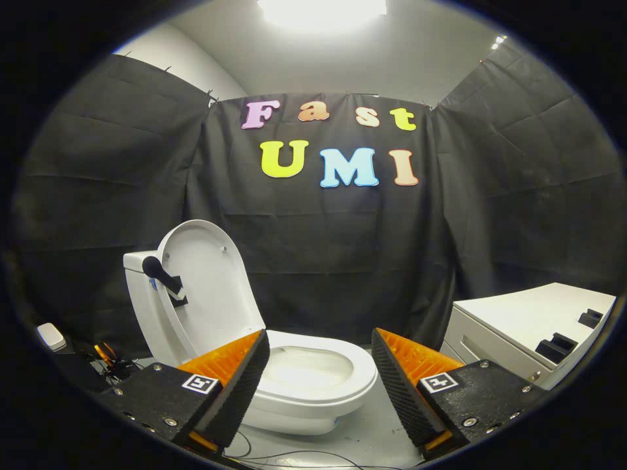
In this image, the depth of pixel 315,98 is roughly 137.8 cm.
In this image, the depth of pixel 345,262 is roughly 114.6 cm.
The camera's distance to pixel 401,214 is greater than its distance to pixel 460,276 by 31.1 cm.
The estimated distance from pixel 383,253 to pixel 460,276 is 44.6 cm.
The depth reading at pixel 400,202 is 115.5 cm.
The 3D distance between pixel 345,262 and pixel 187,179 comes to 121.9 cm.
